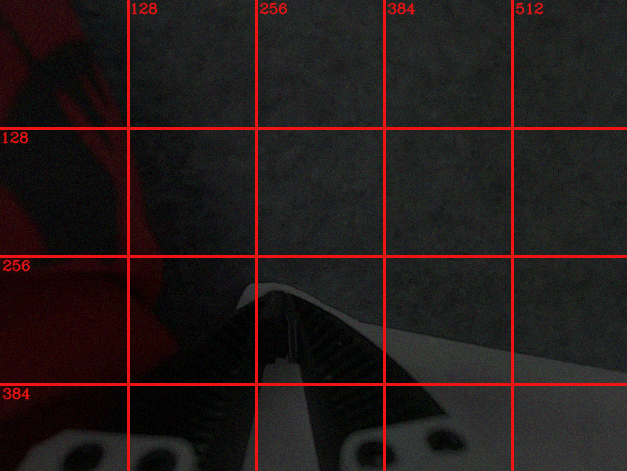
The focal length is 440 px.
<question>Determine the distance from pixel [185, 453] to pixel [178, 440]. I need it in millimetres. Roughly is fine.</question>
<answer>7 millimetres</answer>
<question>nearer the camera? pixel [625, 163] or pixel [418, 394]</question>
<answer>Pixel [418, 394]</answer>
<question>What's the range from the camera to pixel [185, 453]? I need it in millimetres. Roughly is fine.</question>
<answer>71 millimetres</answer>
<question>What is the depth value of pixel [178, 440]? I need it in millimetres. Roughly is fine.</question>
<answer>78 millimetres</answer>
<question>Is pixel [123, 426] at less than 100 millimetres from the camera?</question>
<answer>Yes</answer>
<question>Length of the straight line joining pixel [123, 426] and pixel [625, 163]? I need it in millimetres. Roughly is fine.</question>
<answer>150 millimetres</answer>
